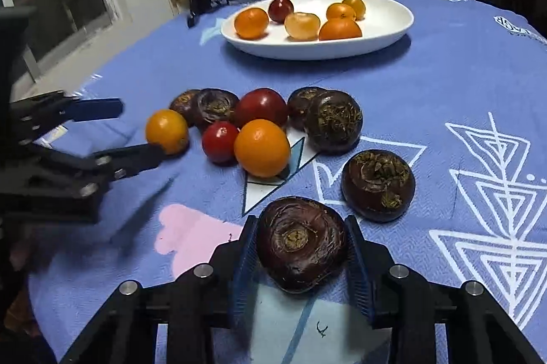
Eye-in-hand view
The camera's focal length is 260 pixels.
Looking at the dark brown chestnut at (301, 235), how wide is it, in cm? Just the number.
4.1

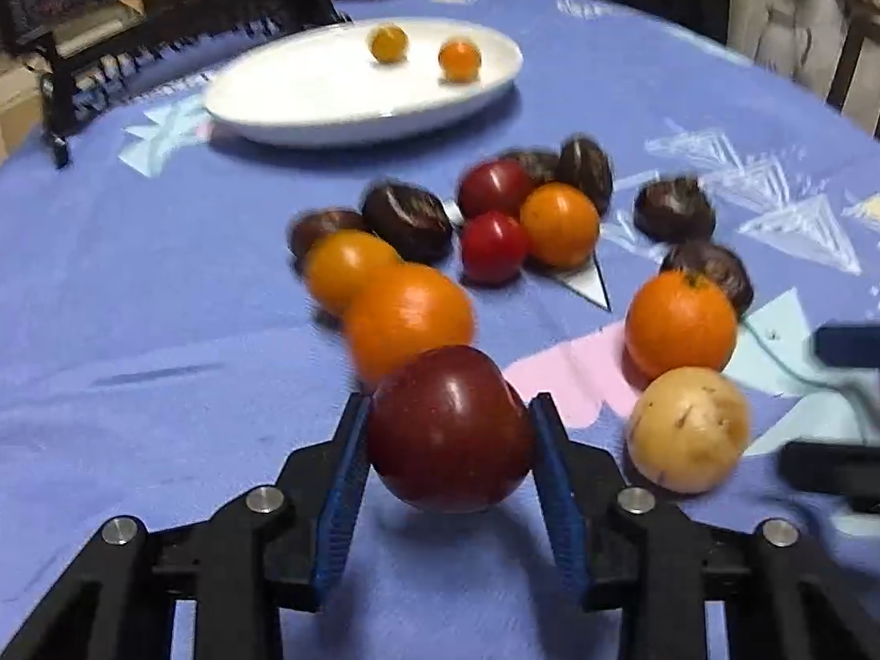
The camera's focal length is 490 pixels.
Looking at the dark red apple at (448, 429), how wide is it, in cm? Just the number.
3.7

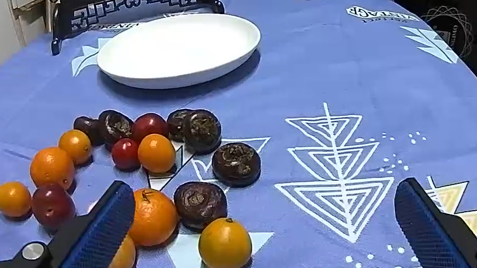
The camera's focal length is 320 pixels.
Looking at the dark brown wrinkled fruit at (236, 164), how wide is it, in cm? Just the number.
4.3

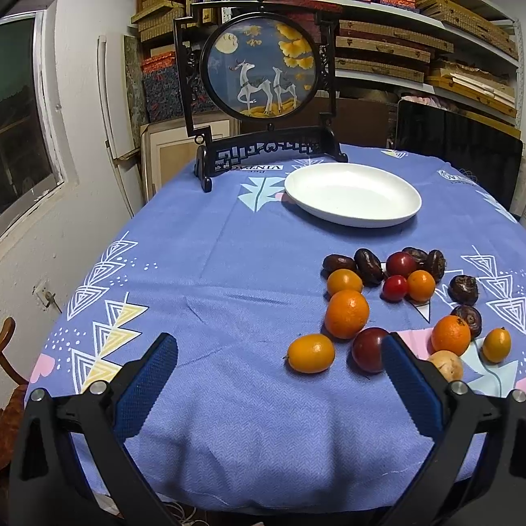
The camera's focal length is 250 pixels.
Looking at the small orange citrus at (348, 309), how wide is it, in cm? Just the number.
3.9

